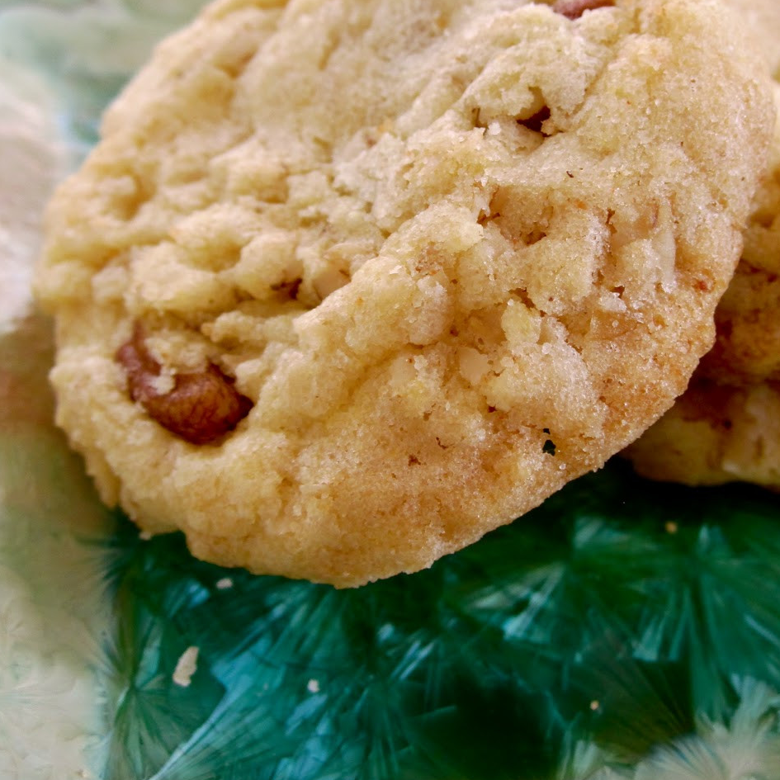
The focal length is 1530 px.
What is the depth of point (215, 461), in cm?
13.0
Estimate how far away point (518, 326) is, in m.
0.121
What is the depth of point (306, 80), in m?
0.148
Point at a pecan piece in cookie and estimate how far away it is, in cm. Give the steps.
Location: (183, 396)
Endpoints: (116, 357), (236, 425)
Apparent span = √((236 - 116)² + (425 - 357)²) = 138 px
Real span ≈ 1.2 cm
Depth = focal length × real span / apparent span = 1530 × 1.2 / 138 = 13.3 cm
